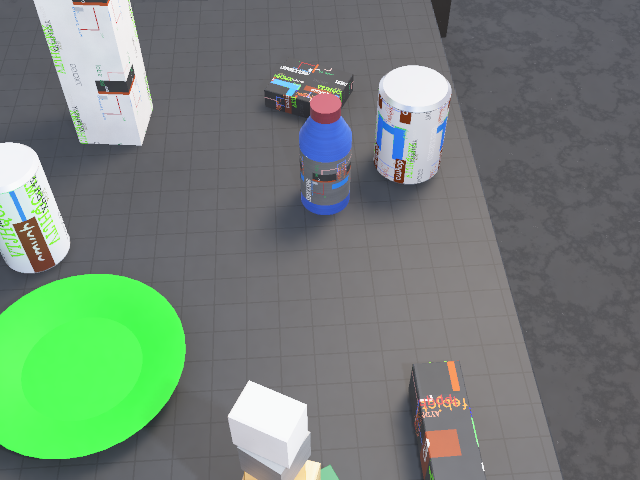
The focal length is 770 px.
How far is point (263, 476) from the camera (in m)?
0.497
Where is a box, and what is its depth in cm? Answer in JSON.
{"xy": [304, 85], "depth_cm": 91.2}
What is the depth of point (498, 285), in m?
0.754
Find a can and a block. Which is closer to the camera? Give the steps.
Can: pixel (411, 124), depth ~ 77.2 cm
Block: pixel (268, 424), depth ~ 45.4 cm
Compare the depths: 45.4 < 77.2
Closer: block
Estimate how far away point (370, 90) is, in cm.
94.7
